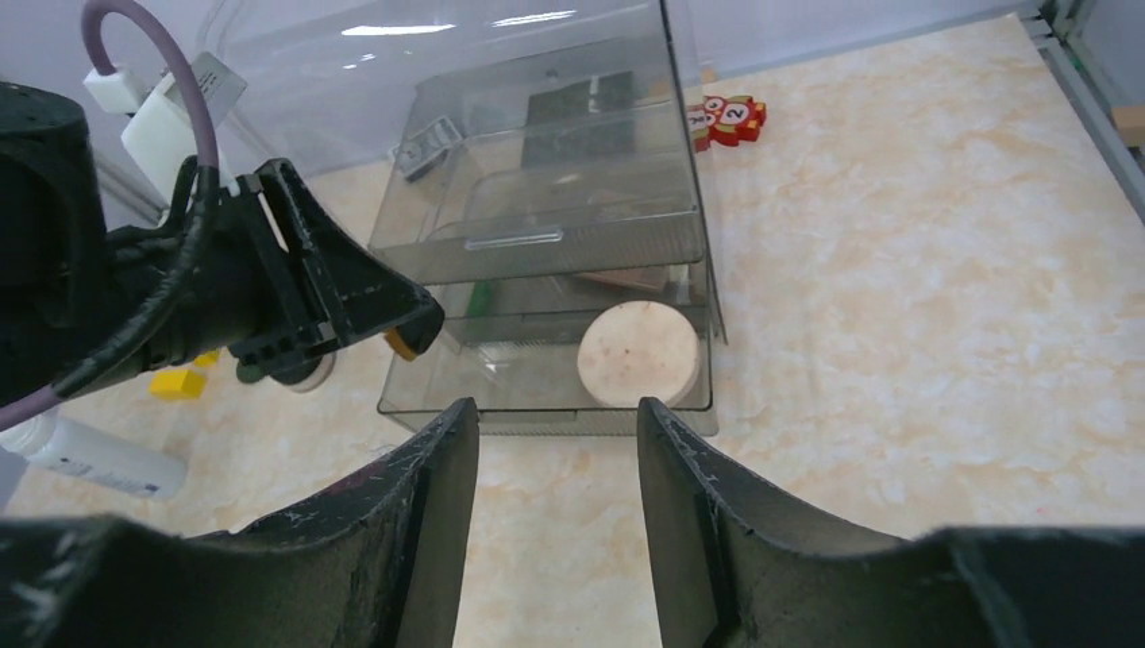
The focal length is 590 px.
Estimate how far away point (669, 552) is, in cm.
10.3
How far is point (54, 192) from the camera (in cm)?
19.4
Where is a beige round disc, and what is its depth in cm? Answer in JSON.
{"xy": [637, 357], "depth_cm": 42.0}
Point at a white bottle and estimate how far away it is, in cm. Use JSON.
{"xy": [61, 444], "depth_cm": 48.6}
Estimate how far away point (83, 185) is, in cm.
20.2
